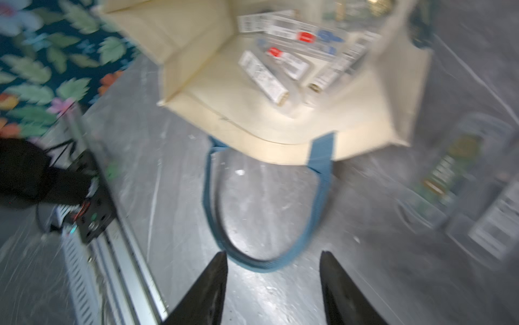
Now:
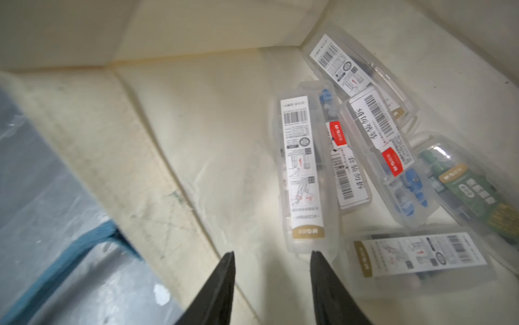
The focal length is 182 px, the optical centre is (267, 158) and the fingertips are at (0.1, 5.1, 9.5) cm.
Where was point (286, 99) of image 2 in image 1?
[240, 59]
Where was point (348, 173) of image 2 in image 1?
[291, 64]
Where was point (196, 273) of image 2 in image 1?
[249, 144]
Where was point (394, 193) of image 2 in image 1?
[318, 50]
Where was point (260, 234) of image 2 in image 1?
[268, 120]
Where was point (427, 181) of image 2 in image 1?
[335, 29]
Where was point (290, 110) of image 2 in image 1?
[244, 61]
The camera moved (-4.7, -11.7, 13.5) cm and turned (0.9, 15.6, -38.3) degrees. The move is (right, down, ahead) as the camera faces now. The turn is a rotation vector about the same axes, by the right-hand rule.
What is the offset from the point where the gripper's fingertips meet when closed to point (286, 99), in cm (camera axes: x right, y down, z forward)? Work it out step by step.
Match in image 1: (240, 59)
Lens distortion: small, but non-square pixels can throw off triangulation
Depth by eye ≈ 15.7 cm
Right of the camera ≈ 1.6 cm
Down from the camera ≈ -4.8 cm
Offset = (right, down, depth) - fingertips = (1.6, -4.8, 15.7) - (0.1, 5.1, 9.5) = (1.5, -9.9, 6.2) cm
Is that point where the fingertips would close? no
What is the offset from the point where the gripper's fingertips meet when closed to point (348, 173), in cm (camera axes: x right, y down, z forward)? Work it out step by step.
Match in image 1: (291, 64)
Lens distortion: small, but non-square pixels can throw off triangulation
Depth by eye ≈ 16.7 cm
Right of the camera = (x - centre x) · depth / focal length = (348 - 267) · 16.7 / 182 = 7.4 cm
Down from the camera = (y - centre y) · depth / focal length = (173 - 158) · 16.7 / 182 = 1.4 cm
Offset = (right, down, depth) - fingertips = (7.4, 1.4, 16.7) - (0.1, 5.1, 9.5) = (7.3, -3.7, 7.2) cm
Is that point where the fingertips would close? no
